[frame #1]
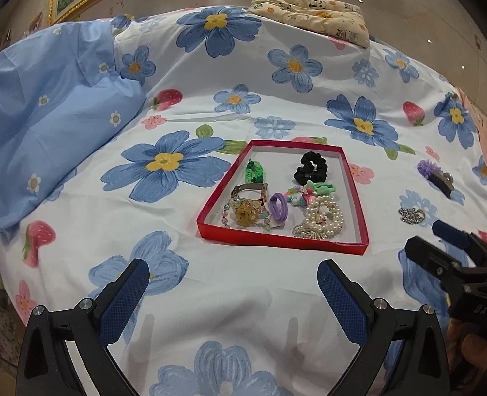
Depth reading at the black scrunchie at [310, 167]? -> ~36.3 cm
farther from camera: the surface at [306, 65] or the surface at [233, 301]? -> the surface at [306, 65]
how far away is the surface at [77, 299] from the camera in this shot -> ~14.7 cm
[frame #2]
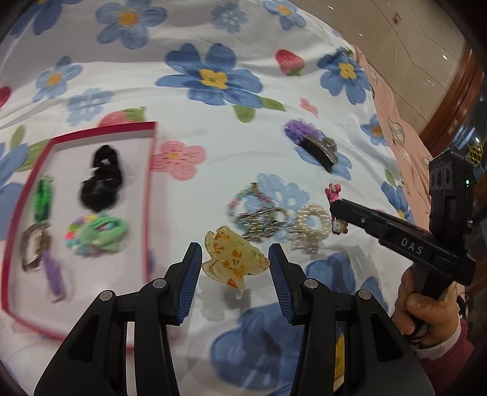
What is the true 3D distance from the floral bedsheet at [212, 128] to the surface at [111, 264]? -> ~26.1 cm
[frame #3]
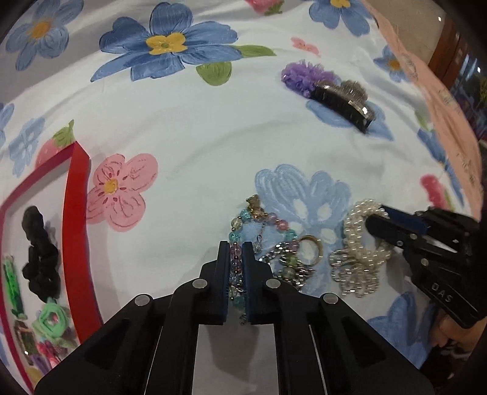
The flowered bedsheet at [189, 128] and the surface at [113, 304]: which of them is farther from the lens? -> the flowered bedsheet at [189, 128]
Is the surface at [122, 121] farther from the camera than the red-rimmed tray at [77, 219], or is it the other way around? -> the surface at [122, 121]
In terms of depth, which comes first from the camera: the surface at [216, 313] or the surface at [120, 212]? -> the surface at [216, 313]
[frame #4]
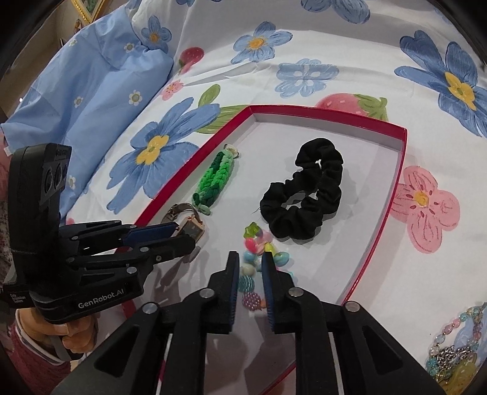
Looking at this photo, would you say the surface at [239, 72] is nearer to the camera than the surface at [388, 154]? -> no
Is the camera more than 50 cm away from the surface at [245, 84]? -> no
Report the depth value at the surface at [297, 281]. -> ~12.0 cm
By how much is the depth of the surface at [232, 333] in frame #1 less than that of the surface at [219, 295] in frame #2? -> 3.4 cm
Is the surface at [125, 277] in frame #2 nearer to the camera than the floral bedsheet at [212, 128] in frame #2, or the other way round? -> the surface at [125, 277] in frame #2
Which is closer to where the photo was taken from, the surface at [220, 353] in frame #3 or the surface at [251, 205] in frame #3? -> the surface at [220, 353] in frame #3
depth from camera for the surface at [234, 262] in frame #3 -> ~11.8 cm
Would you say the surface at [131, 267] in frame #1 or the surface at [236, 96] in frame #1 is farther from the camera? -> the surface at [236, 96] in frame #1
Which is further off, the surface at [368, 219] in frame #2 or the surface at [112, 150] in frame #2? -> the surface at [112, 150] in frame #2
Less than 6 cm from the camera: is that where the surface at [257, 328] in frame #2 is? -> no
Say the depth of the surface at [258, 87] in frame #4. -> ~28.3 cm
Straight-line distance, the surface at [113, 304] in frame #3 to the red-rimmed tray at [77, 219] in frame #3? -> ~7.2 cm
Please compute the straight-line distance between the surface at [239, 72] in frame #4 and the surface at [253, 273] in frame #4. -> ~37.1 cm
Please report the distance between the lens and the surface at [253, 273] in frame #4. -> ~13.5 cm
